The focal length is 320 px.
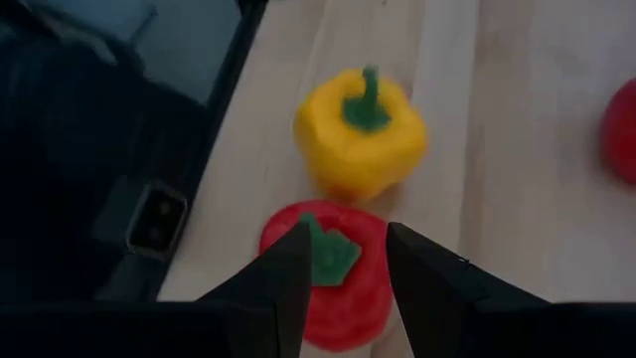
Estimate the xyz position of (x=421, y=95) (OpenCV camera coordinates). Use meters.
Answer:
(0.079, -0.067, 0.256)

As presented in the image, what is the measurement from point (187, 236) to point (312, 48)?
18.7 centimetres

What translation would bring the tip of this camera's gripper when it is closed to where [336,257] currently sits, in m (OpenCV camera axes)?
(-0.004, 0.015, 0.032)

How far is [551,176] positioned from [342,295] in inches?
7.10

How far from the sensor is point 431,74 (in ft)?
0.861

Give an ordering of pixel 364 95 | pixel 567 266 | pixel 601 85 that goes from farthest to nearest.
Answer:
pixel 601 85, pixel 567 266, pixel 364 95

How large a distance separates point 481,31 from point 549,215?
0.161 metres

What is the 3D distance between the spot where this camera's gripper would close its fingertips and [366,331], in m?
0.055

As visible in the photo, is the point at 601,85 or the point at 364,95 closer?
the point at 364,95

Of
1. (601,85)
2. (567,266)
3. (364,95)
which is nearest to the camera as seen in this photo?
(364,95)

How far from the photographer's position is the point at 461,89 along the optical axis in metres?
0.254

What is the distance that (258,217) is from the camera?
0.234 meters

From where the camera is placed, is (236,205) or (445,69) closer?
(236,205)

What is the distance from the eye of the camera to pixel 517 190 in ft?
0.729

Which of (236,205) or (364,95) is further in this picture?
(236,205)

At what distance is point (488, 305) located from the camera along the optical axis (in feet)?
0.184

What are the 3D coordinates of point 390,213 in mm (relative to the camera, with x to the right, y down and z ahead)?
(47, 23, 225)

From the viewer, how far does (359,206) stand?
0.225 metres

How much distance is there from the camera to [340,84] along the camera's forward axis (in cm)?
18.1

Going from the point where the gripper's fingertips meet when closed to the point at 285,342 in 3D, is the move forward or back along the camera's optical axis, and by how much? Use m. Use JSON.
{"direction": "back", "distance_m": 0.041}

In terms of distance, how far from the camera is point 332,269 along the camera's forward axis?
139mm

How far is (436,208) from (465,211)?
0.019 metres

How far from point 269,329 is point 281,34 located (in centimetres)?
28.7

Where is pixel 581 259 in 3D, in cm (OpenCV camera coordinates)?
(16.5, 5.0, 20.3)

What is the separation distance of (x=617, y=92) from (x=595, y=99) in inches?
0.83

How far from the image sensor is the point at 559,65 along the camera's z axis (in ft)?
0.833

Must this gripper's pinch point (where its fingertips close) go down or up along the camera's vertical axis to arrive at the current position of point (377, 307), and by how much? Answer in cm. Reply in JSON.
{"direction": "down", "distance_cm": 3.6}
